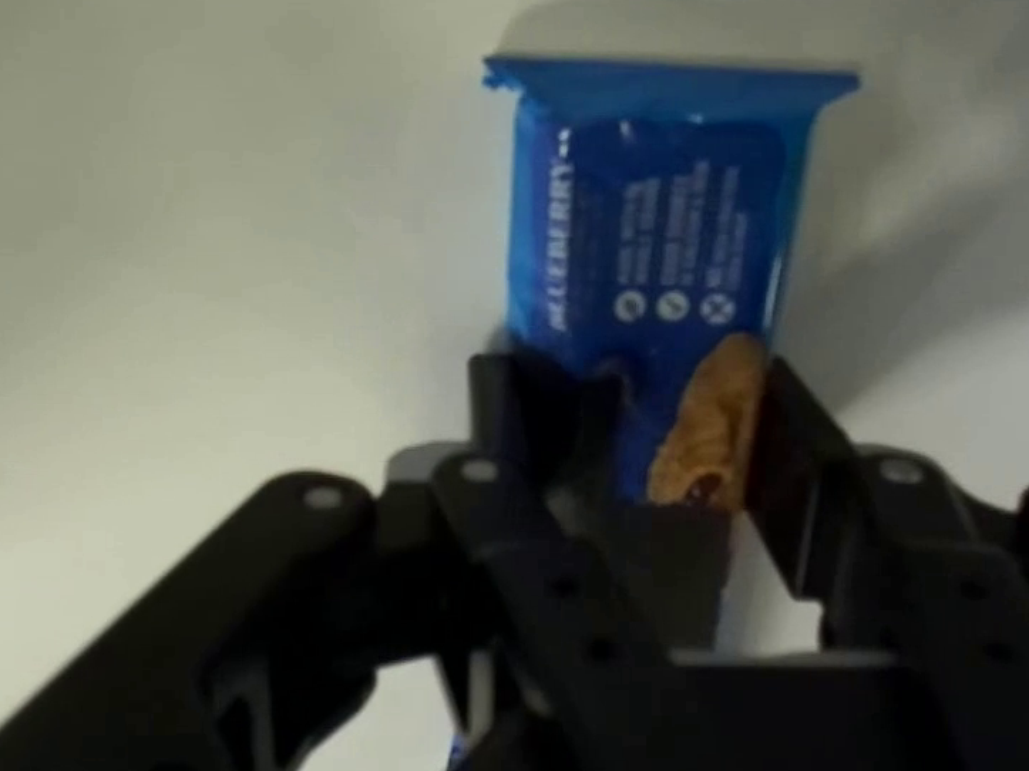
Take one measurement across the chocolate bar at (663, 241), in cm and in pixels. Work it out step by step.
Physical size ≈ 6.3 cm
Endpoints: (651, 499), (672, 65)
Size in the image = √((672 − 651)² + (499 − 65)²) = 435 px
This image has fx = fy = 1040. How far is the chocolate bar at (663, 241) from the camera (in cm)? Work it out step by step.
Depth = focal length × physical size ÷ size in the image = 1040 × 6.3 ÷ 435 = 15.1 cm
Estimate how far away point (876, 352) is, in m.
0.165
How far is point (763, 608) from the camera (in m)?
0.184
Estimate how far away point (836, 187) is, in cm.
15.5
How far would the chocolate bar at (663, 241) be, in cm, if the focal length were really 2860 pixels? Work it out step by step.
Depth = focal length × physical size ÷ size in the image = 2860 × 6.3 ÷ 435 = 41.4 cm
